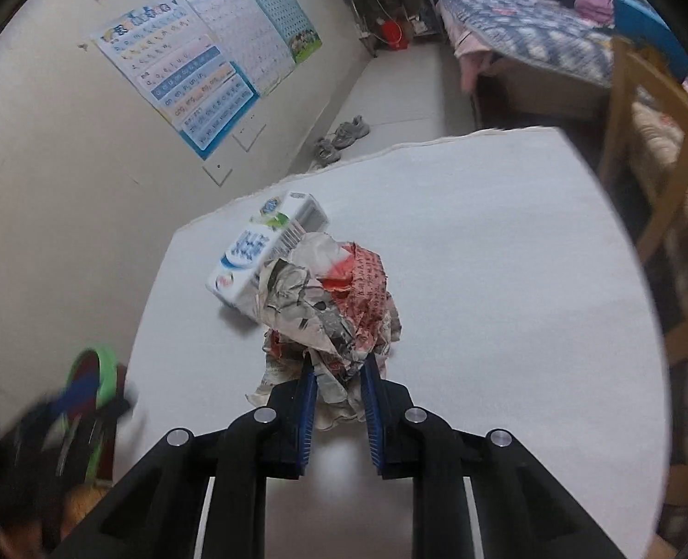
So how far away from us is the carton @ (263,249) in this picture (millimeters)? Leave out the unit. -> 221
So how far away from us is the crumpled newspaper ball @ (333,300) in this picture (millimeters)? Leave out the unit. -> 124
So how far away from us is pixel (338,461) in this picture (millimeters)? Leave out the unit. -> 154
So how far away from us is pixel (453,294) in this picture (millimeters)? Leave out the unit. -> 182
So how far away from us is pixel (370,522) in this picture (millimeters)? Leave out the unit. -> 125
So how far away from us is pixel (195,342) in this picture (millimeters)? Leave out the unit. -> 261
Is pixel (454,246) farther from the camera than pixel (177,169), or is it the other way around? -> pixel (177,169)
